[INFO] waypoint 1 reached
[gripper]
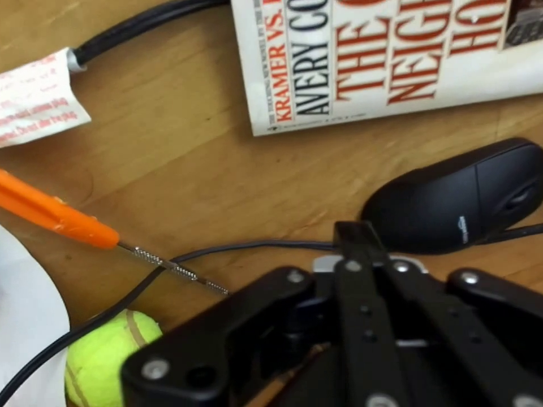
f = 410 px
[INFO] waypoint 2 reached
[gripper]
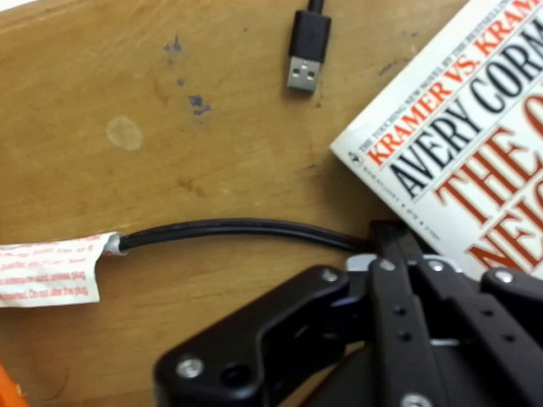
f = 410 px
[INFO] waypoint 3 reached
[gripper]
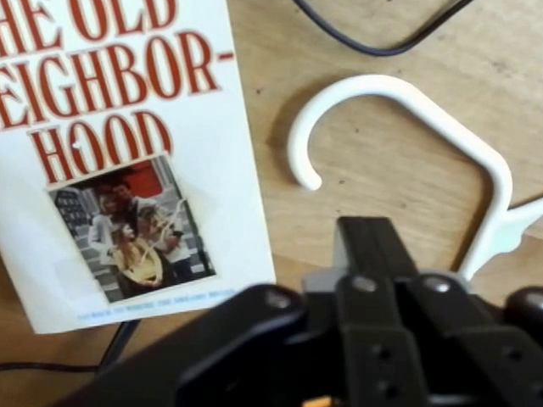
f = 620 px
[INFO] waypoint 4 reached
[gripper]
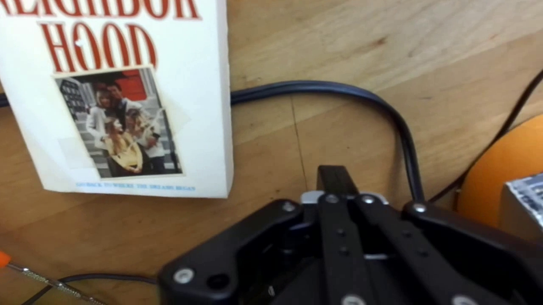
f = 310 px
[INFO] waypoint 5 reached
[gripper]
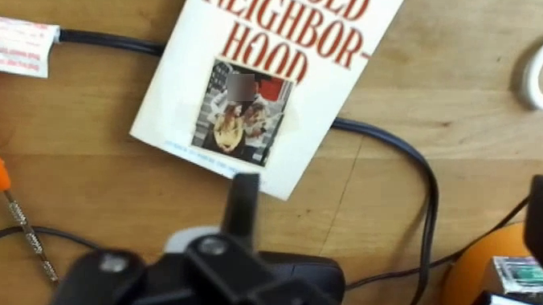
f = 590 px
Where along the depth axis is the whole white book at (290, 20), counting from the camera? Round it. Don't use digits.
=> Thirty-three centimetres.
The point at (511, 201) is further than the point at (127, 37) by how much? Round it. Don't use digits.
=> Seven centimetres.
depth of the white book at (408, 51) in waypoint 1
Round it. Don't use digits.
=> Seventeen centimetres.
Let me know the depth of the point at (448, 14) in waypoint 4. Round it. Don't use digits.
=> Fifteen centimetres.
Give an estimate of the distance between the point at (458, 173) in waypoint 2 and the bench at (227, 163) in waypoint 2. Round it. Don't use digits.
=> Ten centimetres.
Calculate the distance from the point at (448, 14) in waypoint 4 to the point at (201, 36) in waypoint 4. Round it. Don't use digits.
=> Twelve centimetres.
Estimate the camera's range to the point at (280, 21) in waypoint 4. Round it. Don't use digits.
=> Fifteen centimetres.
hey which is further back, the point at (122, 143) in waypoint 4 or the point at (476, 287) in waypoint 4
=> The point at (122, 143) in waypoint 4.
